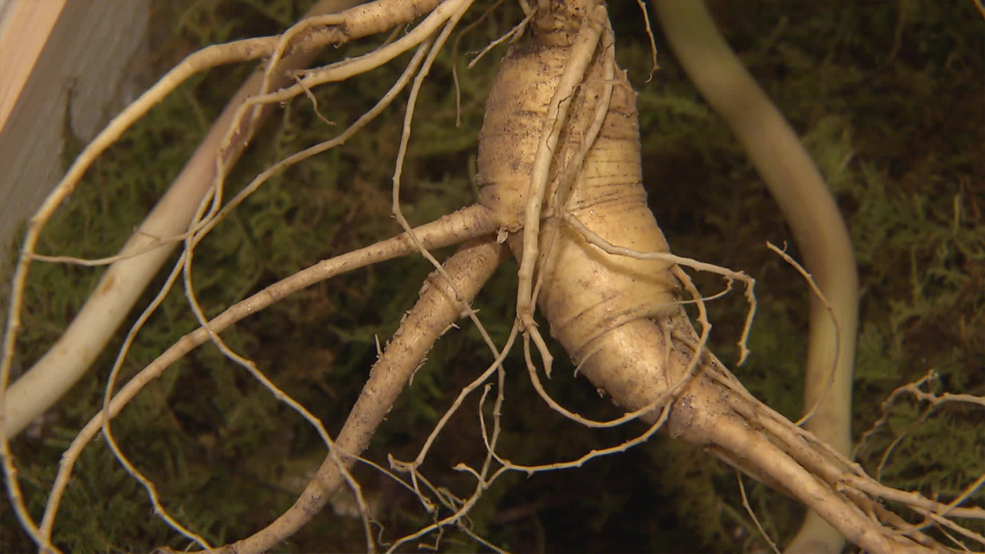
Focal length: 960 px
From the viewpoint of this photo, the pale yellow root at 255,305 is 6.7 in away.
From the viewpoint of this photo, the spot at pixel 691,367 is 6.5 in away.
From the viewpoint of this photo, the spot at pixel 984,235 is 9.1 in away.
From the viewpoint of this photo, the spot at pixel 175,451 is 9.0 in away.
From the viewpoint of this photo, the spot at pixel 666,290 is 6.9 in away.
